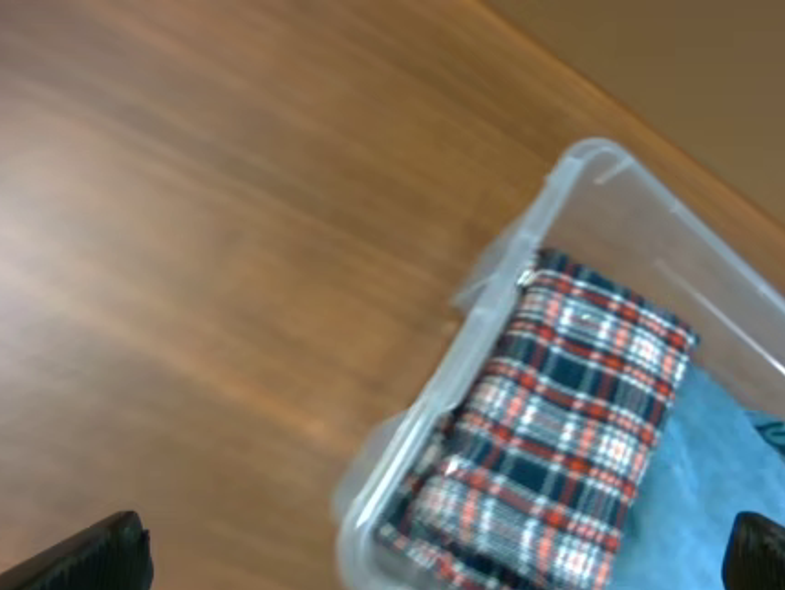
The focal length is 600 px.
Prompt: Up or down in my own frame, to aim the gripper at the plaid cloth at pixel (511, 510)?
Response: down

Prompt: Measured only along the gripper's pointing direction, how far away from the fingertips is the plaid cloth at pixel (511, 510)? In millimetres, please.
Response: 199 millimetres

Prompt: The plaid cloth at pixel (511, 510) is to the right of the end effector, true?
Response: yes

